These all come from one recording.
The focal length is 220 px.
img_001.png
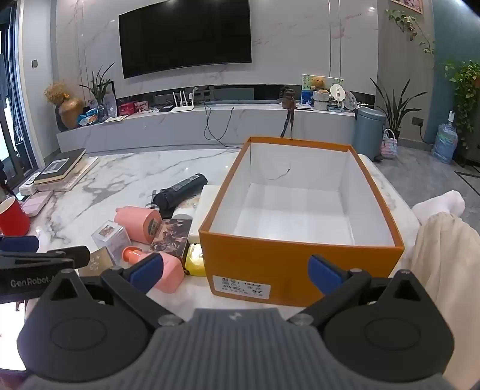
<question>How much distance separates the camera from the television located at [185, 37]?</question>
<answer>roughly 1.49 m</answer>
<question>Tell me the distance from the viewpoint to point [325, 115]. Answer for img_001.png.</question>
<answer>roughly 1.63 m</answer>
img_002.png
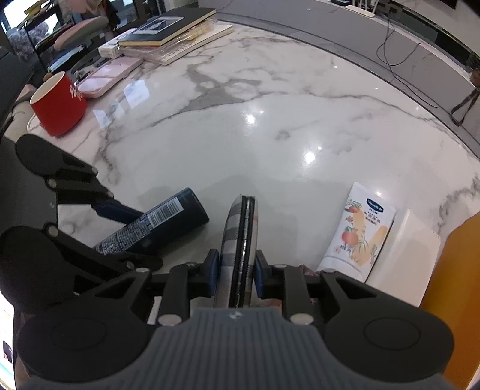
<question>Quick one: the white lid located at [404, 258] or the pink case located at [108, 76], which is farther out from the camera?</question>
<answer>the pink case</answer>
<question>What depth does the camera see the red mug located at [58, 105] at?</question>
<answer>roughly 0.25 m</answer>
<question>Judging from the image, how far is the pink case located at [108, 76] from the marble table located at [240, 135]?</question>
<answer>roughly 0.32 m</answer>
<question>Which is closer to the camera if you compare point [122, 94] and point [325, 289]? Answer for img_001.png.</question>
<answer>point [325, 289]</answer>
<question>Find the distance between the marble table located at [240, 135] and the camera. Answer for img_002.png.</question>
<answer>roughly 0.26 m</answer>
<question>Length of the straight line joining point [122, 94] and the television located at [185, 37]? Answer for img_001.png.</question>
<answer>roughly 0.88 m</answer>
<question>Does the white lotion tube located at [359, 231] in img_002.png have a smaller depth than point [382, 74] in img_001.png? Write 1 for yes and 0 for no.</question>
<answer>1</answer>
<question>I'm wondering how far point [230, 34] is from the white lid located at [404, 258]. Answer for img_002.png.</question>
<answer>roughly 0.53 m</answer>
